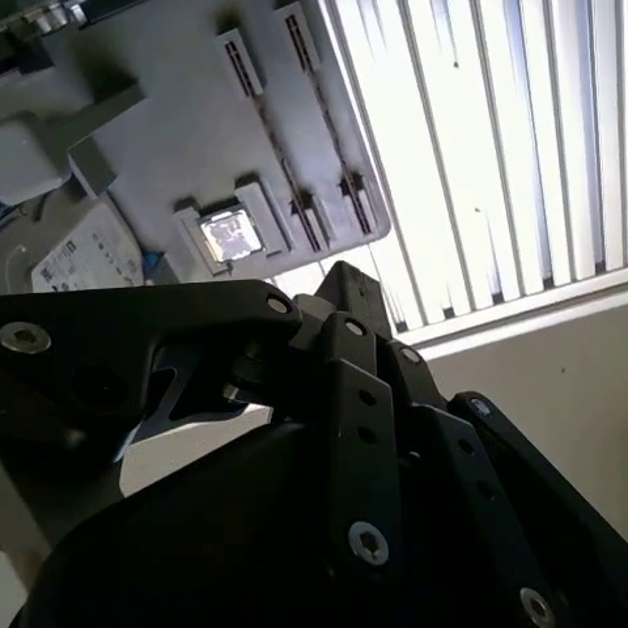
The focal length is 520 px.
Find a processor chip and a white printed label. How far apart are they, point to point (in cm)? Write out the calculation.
Processor chip: pixel (230, 236), depth ≈ 35.4 cm
White printed label: pixel (100, 255), depth ≈ 31.4 cm
Offset across the image ≈ 7.5 cm
Depth offset = 35.4 − 31.4 = 4.0 cm
Distance = √(offset across the image² + depth offset²) = √(7.5² + 4.0²) = 8.5 cm
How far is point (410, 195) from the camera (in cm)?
36.0
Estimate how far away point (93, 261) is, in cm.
30.7
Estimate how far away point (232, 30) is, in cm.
27.8
